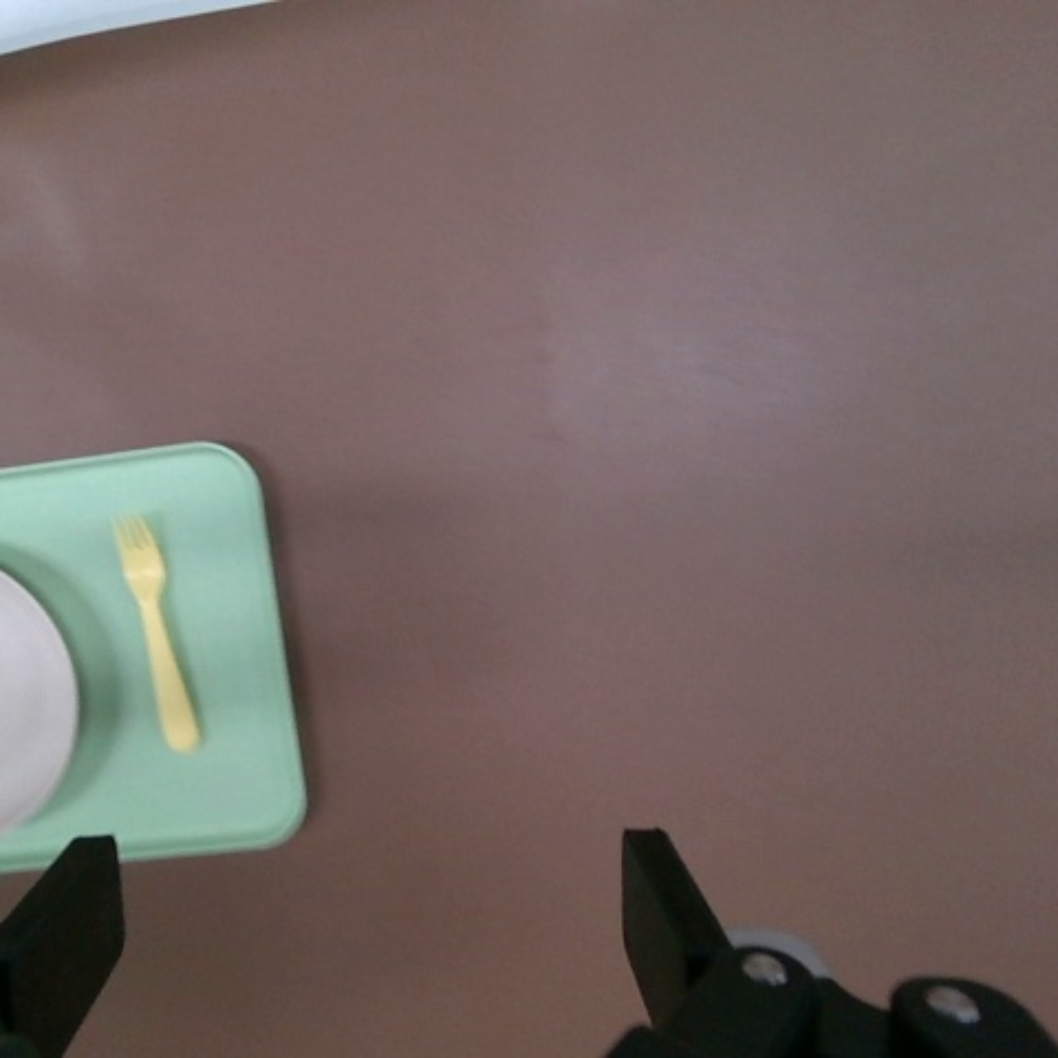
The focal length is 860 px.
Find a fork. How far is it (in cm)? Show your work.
Pixel: (142, 556)
Edge pixels: (131, 515), (189, 751)
Apparent span = sqrt((189 - 131)^2 + (751 - 515)^2) = 243 px
True span ≈ 15.9 cm
Distance = focal length * true span / apparent span = 860 * 15.9 / 243 = 56.3 cm
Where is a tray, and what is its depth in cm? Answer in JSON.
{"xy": [34, 519], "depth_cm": 55.2}
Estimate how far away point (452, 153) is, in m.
0.514
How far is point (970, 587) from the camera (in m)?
0.527
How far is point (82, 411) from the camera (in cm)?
54.4
